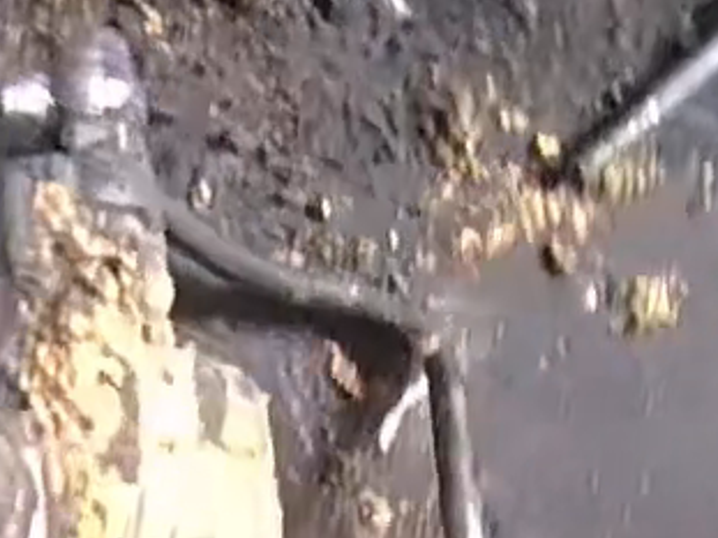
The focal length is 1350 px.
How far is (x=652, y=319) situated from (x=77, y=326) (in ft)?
0.56

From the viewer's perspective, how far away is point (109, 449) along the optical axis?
1.050 feet

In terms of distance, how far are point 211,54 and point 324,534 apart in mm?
155

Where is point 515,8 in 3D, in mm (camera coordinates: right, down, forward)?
(48, -79, 415)

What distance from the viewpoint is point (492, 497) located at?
1.340 ft

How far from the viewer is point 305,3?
431mm

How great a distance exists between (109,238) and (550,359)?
0.13m

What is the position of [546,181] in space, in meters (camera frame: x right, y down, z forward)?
(0.057, -0.027, 0.409)

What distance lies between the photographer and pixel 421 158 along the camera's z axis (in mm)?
419

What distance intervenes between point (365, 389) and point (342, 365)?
0.01m

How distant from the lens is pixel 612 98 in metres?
0.41

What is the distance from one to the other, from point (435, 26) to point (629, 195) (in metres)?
0.08

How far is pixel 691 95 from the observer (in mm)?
399

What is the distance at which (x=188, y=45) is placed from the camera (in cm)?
44.0

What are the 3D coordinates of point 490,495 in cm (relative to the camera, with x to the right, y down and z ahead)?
(4.0, 6.9, 40.9)

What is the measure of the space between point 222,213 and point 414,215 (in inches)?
2.40

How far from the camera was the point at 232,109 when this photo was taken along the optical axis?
435 millimetres

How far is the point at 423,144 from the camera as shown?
41.9 centimetres
